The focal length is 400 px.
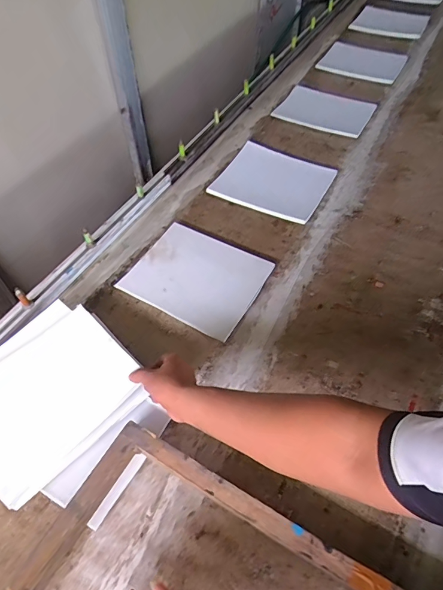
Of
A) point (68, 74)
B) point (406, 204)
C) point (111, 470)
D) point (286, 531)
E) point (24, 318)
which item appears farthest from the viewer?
point (68, 74)

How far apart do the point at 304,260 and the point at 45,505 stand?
0.649 metres

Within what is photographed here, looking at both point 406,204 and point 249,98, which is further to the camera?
point 249,98

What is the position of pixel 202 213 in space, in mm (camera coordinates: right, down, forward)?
(-47, -196, 953)

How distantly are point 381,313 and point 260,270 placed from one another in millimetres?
254

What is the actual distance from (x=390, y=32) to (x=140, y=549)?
1589mm

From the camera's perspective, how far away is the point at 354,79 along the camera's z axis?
118.8 centimetres

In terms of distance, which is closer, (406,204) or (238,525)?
(238,525)

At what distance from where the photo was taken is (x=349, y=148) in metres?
1.057

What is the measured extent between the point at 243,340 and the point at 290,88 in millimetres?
868

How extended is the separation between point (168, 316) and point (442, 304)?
540mm

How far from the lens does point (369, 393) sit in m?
0.687

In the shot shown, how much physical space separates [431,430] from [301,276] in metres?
0.529

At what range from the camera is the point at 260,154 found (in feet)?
3.516

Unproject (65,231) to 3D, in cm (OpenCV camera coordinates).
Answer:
(-49.8, -20.4, 126.7)

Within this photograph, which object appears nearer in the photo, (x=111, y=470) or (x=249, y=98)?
(x=111, y=470)

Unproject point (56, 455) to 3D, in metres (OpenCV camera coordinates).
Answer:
(-0.255, 0.248, 0.612)

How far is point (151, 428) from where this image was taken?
0.653 metres

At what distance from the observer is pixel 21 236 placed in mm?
1182

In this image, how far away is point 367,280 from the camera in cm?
81.5

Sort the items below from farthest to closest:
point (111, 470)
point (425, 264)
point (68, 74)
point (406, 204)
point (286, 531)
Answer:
point (68, 74), point (406, 204), point (425, 264), point (111, 470), point (286, 531)

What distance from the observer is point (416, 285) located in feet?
2.638

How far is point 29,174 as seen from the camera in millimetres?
1140
